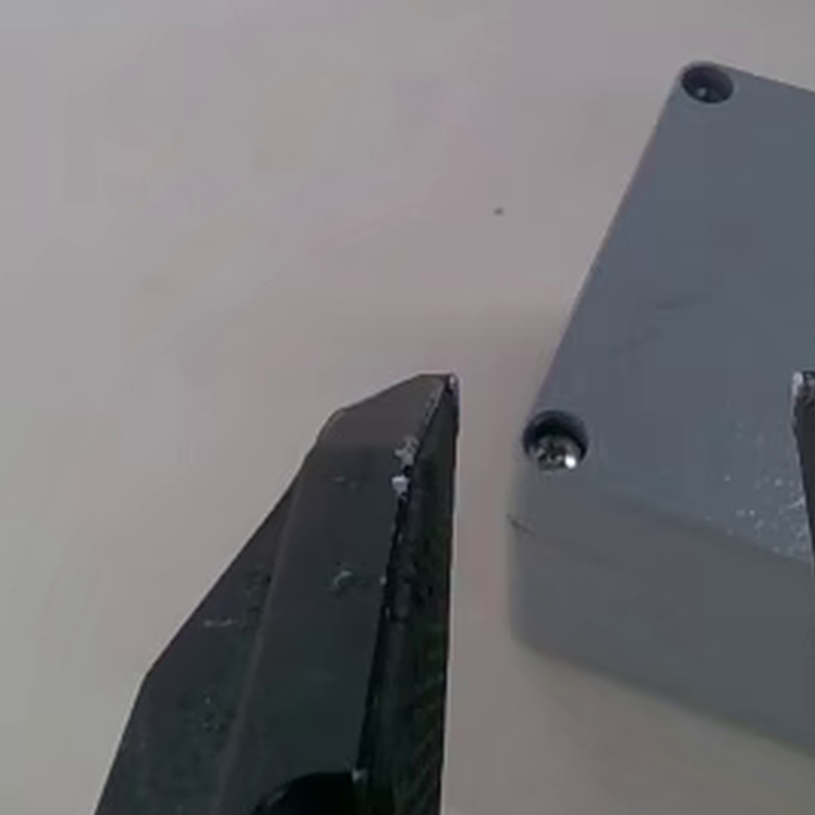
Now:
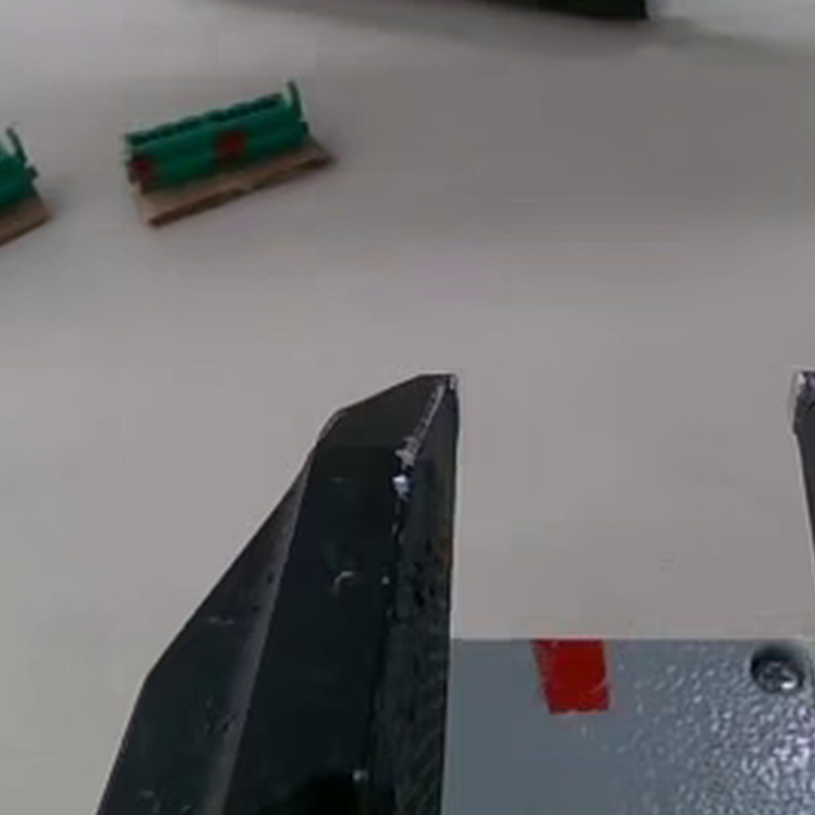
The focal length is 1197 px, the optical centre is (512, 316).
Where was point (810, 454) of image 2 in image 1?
on the gripper
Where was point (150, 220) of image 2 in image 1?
out of view
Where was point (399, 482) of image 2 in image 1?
on the gripper
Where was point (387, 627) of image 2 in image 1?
on the gripper
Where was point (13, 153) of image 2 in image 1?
out of view
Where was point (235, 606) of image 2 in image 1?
on the gripper
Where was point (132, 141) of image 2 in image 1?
out of view
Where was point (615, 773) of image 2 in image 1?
out of view
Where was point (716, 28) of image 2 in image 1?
out of view
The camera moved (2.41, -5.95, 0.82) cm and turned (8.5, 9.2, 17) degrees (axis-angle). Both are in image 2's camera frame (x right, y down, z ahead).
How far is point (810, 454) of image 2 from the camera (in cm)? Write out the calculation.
Match in image 1: it moves with the camera, so can't triangulate
Estimated depth ≈ 9.7 cm
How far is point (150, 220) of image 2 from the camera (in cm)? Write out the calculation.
Match in image 1: out of view, so can't triangulate
Estimated depth ≈ 30.7 cm
